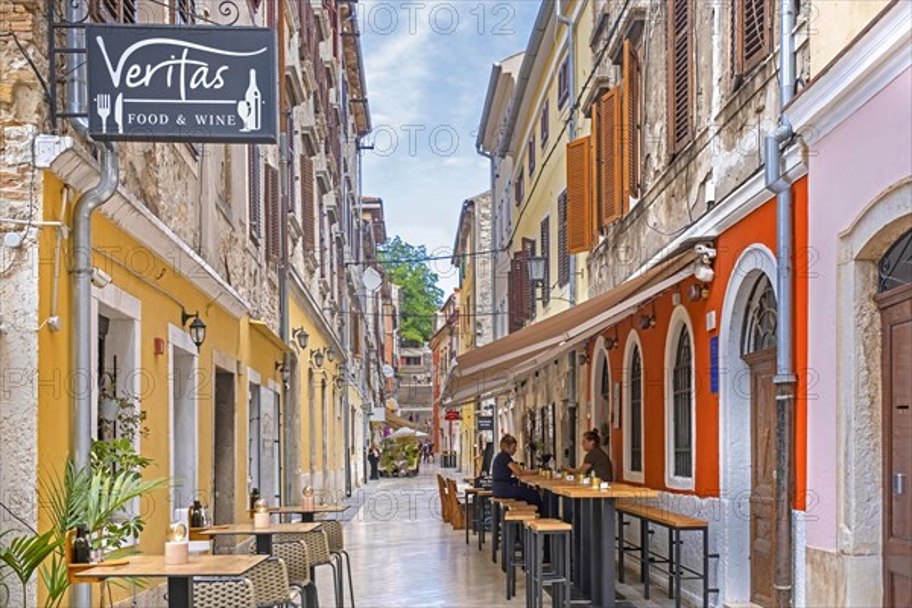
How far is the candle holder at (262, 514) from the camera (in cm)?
975.0
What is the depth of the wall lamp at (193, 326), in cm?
1063.3
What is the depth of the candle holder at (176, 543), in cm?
650.8
